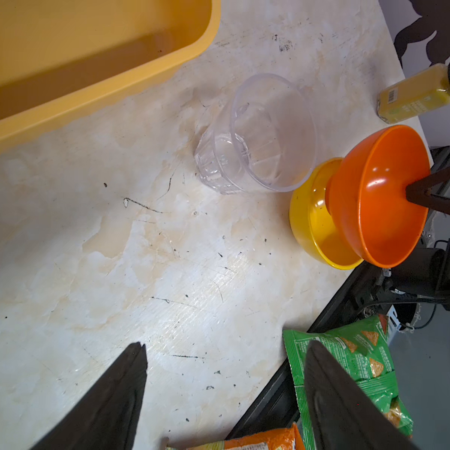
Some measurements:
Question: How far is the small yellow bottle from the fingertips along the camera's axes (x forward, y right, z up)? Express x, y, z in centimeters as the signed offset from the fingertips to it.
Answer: 25.2, 28.4, 20.9

